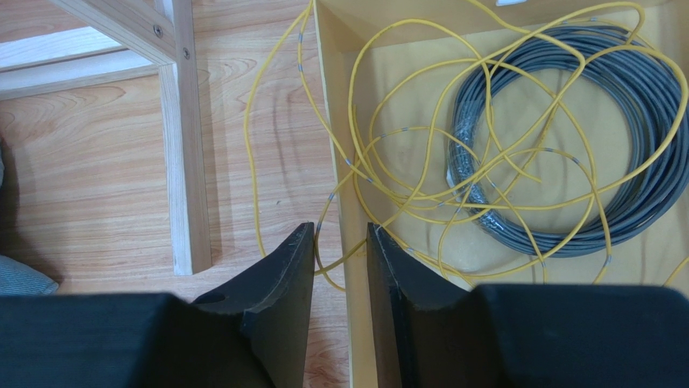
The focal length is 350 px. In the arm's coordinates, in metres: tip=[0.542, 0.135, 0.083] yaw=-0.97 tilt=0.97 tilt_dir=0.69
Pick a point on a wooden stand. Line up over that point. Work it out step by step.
Wooden stand: pixel (135, 43)
Going straight down, the gripper lands at: (344, 231)
Gap right in the picture: about -0.105 m
Gap up in the picture: about 0.096 m
Picture right, in the arm's axes = (cos(yaw), sin(yaw)) = (cos(-0.97), sin(-0.97)) = (0.565, -0.825)
Picture up, in the arm's axes = (-sin(yaw), cos(yaw)) = (0.825, 0.565)
Move = gap right * picture right + gap up * picture up = -0.105 * (0.565, -0.825) + 0.096 * (0.825, 0.565) = (0.020, 0.141) m
New position = tip + move = (0.542, 0.135) + (0.020, 0.141) = (0.562, 0.276) m
Distance to move = sqrt(0.020^2 + 0.141^2) = 0.142 m
Lined up to begin with (within 0.02 m)? 0.142 >= 0.02, so no
